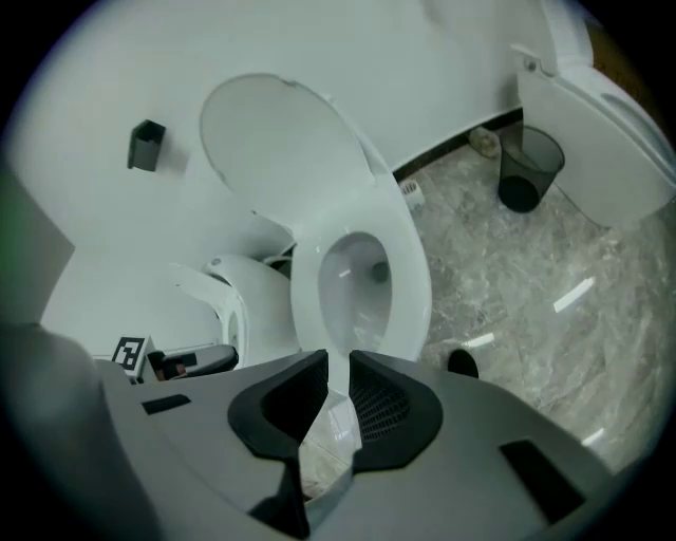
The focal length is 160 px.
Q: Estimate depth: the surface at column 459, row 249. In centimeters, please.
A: 55.4 cm.
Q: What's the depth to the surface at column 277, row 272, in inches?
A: 38.0 in.
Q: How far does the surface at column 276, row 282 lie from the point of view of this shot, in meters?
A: 0.903 m.
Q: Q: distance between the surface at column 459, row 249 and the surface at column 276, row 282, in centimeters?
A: 94.8 cm.
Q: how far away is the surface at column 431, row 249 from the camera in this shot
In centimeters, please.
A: 62.6 cm.
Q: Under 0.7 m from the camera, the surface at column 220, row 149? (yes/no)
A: Yes.
